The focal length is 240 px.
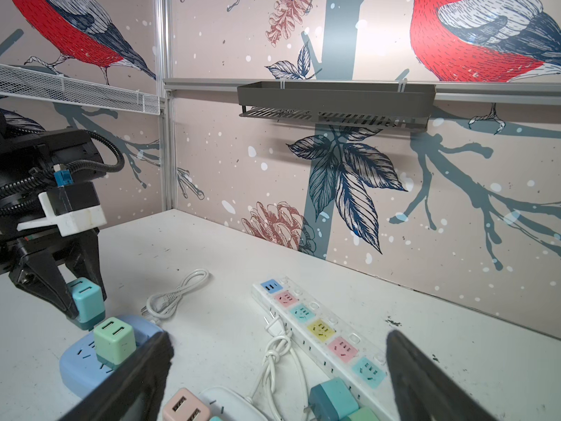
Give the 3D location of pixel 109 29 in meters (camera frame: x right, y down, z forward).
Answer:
(-0.482, -0.478, 0.653)

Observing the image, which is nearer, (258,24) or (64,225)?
(64,225)

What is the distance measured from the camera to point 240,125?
0.746m

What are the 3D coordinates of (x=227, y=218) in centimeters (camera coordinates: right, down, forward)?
(-19.1, 2.5, 84.0)

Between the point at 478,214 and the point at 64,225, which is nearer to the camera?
the point at 64,225

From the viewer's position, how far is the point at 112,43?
0.666 m

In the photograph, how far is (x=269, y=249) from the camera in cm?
67.8

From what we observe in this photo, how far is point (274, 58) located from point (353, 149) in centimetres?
32.7

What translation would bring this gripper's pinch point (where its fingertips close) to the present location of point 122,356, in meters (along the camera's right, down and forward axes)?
(-0.184, 0.111, 0.183)

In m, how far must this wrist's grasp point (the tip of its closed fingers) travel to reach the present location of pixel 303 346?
0.317

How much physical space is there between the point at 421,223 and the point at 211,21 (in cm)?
80.2

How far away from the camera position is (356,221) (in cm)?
64.3

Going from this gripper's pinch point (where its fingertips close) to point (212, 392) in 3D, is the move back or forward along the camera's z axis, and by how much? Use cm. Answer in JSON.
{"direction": "forward", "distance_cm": 18.1}

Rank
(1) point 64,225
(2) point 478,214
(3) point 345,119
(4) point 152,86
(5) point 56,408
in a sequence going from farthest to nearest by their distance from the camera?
(4) point 152,86, (2) point 478,214, (3) point 345,119, (5) point 56,408, (1) point 64,225

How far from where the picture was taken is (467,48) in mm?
470

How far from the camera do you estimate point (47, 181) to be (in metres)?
0.262

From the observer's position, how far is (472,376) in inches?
14.49

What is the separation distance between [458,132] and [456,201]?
140 mm

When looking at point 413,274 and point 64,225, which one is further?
point 413,274

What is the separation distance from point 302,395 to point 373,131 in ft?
1.733

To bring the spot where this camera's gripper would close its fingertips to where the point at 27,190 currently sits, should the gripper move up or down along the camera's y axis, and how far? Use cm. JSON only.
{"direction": "up", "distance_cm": 7.1}

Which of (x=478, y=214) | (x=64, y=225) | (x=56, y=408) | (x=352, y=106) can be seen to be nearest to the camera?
(x=64, y=225)

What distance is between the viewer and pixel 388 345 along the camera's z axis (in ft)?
0.305

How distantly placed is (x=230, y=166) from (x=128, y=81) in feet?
1.279

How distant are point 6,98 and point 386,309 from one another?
934 millimetres

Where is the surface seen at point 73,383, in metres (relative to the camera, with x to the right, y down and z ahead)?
(-0.242, 0.189, 0.276)

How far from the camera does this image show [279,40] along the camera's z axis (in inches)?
25.07
